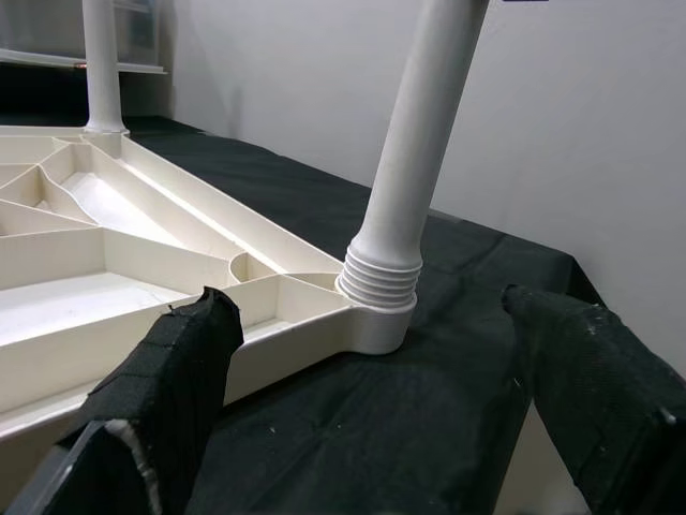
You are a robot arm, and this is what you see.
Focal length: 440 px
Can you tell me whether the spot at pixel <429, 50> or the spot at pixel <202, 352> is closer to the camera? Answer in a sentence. The spot at pixel <202, 352> sits closer.
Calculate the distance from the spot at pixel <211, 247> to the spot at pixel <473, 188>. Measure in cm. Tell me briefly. Roughly 40.2 centimeters.
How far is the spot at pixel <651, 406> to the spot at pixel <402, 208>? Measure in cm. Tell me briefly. About 20.8 centimeters, straight-line.
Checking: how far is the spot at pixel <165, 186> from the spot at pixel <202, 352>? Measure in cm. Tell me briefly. Around 42.4 centimeters.
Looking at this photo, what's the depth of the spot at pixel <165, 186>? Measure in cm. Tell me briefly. 46.0 centimeters from the camera.
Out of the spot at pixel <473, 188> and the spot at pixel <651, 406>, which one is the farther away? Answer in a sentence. That's the spot at pixel <473, 188>.
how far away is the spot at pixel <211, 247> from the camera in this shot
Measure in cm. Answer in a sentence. The camera is 34.5 centimeters from the spot at pixel <211, 247>.
